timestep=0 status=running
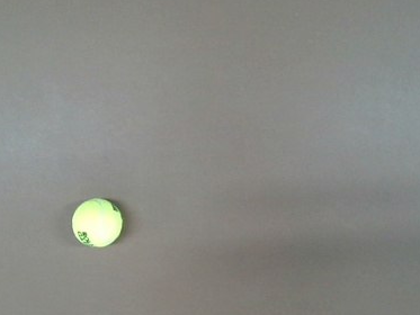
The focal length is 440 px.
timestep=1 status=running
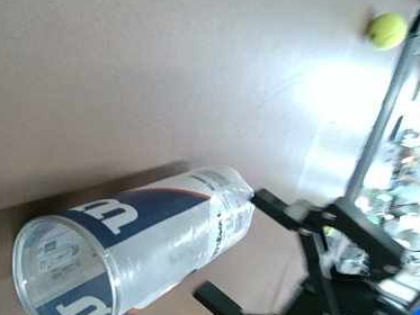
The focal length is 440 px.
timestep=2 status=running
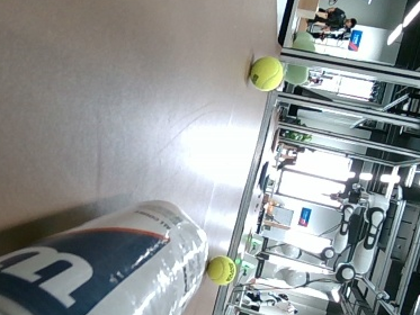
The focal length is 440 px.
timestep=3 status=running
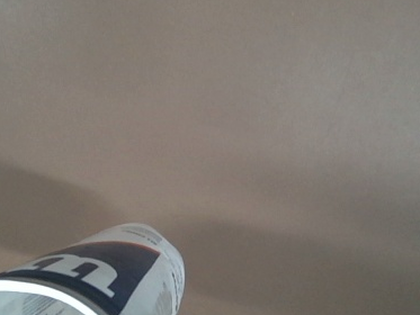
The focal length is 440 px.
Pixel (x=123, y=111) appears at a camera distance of 15 inches.
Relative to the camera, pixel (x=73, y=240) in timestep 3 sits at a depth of 16 inches.
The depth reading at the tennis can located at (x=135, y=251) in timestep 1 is 9 inches.
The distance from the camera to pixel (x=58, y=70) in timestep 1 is 9 inches.
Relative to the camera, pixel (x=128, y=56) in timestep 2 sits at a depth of 11 inches.
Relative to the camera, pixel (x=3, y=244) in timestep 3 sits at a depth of 16 inches.
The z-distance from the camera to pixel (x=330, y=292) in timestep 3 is 18 inches.
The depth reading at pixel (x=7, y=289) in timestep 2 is 5 inches.
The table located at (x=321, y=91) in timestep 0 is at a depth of 26 inches.
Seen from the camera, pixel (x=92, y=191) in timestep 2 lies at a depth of 11 inches.
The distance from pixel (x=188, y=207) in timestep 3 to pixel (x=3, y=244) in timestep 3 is 7 inches.
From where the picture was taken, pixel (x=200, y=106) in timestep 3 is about 16 inches away.
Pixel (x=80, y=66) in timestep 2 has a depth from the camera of 9 inches.
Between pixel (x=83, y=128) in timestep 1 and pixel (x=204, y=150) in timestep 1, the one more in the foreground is pixel (x=83, y=128) in timestep 1.
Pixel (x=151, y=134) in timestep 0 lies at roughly 25 inches from the camera.
